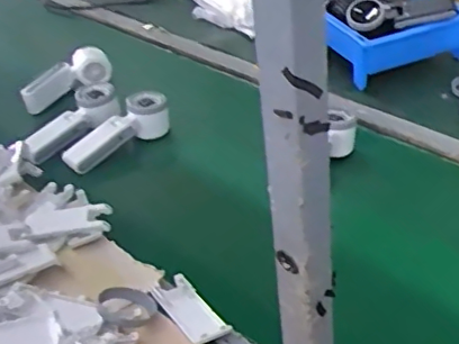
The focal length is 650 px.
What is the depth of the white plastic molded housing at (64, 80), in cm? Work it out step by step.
Opposite edges: (21, 97), (108, 58)
Physical span ≈ 16.8 cm
Span in the image = √((108 - 21)² + (97 - 58)²) = 95 px
Depth = focal length · physical span / span in the image = 650 · 16.8 / 95 = 114.9 cm
